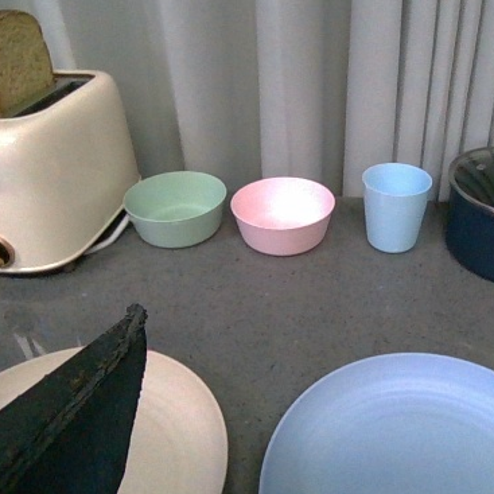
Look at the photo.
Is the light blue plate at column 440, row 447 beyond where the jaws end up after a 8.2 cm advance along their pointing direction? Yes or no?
yes
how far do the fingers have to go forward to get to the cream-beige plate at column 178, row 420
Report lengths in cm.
18.4 cm from the fingertips.
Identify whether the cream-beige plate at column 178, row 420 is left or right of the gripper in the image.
The answer is left.
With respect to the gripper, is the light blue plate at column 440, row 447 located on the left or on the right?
The answer is right.
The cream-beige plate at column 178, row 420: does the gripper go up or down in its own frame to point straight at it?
Shift down.
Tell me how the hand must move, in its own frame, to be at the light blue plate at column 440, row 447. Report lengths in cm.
Move the gripper 7.9 cm right, 27.0 cm down and 17.2 cm forward.
